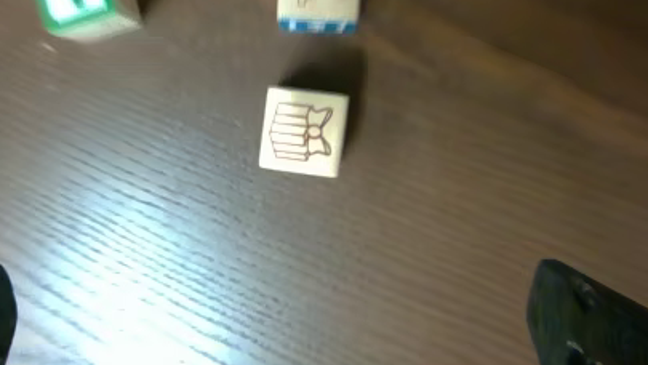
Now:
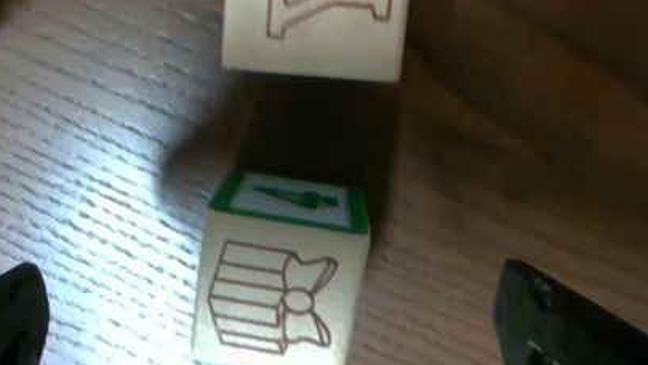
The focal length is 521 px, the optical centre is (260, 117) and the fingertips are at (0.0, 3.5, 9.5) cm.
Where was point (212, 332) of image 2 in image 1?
[271, 151]
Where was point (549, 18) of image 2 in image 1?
[437, 5]
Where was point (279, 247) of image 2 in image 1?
[304, 103]
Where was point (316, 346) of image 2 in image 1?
[323, 155]
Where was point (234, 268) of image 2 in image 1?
[282, 116]
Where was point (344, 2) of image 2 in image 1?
out of view
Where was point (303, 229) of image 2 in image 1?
[315, 94]
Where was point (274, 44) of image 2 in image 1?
[300, 9]
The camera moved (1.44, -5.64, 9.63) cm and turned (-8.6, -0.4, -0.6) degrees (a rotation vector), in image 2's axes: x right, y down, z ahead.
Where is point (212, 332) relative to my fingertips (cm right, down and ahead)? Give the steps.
Same point in image 1: (271, 151)
Lens distortion: small
Corrected for the turn = (271, 151) rotated by (8.6, 0.4, 0.6) degrees = (275, 73)
Parallax in y = 73 - 332 = -259 px
Pixels from centre = 73 - 117 = -44 px
Depth = (focal length * move down - pixels from centre * move ahead) / parallax = (521 * (-5.64) - (-44) * 9.63) / (-259) = (-2938.44 - (-423.72)) / (-259) = -2514.72 / (-259) = 9.7 cm
Right of the camera = (x - centre x) * depth / focal length = (212 - 260) * 9.7 / 521 = -0.9 cm
Down from the camera = (y - centre y) * depth / focal length = (332 - 117) * 9.7 / 521 = 4.0 cm
From the fingertips = (right, down, depth) - fingertips = (-0.9, 4.0, 9.7) - (0.0, 3.5, 9.5) = (-0.9, 0.5, 0.2) cm
Would the fingertips close on that exact spot? yes
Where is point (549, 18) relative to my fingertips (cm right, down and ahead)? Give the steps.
Same point in image 1: (437, 5)
Lens distortion: small
Corrected for the turn = (437, 5) rotated by (8.6, 0.4, 0.6) degrees = (451, -79)
Parallax in x = 451 - 549 = -98 px
Pixels from centre = 451 - 260 = 191 px
Depth = (focal length * move right - pixels from centre * move ahead) / parallax = (521 * 1.44 - 191 * 9.63) / (-98) = (750.24 - 1839.33) / (-98) = -1089.09 / (-98) = 11.1 cm
Right of the camera = (x - centre x) * depth / focal length = (549 - 260) * 11.1 / 521 = 6.2 cm
Down from the camera = (y - centre y) * depth / focal length = (18 - 117) * 11.1 / 521 = -2.1 cm
From the fingertips = (right, down, depth) - fingertips = (6.2, -2.1, 11.1) - (0.0, 3.5, 9.5) = (6.2, -5.6, 1.6) cm
Would the fingertips close on that exact spot? no
